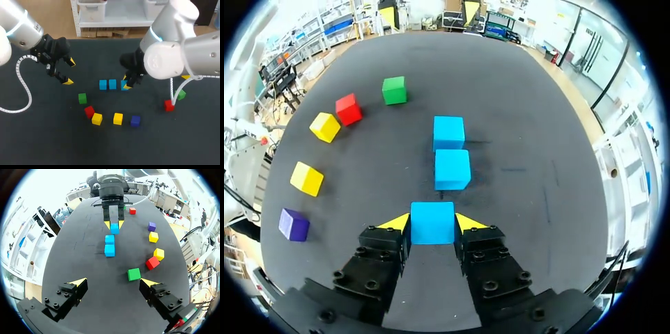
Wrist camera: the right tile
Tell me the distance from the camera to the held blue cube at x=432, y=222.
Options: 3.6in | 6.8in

3.6in

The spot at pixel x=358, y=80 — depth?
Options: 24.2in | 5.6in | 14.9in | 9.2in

9.2in

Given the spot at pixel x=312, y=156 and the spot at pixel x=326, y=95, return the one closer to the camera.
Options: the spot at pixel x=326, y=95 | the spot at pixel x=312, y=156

the spot at pixel x=312, y=156

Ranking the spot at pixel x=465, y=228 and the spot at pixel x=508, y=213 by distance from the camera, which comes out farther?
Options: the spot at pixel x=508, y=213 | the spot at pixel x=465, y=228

the spot at pixel x=508, y=213

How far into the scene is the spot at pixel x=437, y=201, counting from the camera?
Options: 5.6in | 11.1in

5.6in

